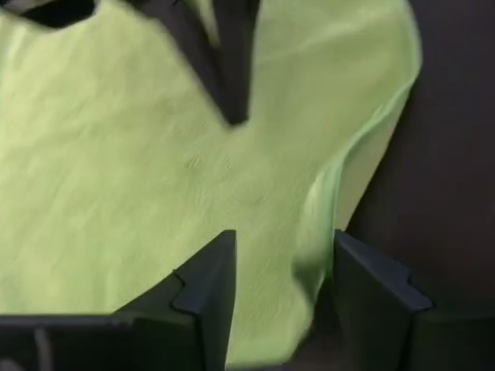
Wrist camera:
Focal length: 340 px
[INFO] fingers to the green towel located at column 127, row 166 forward along the gripper's pointing direction (centimetres): 10.3
[INFO] L/R of the green towel located at column 127, row 166 w.r.t. gripper: left
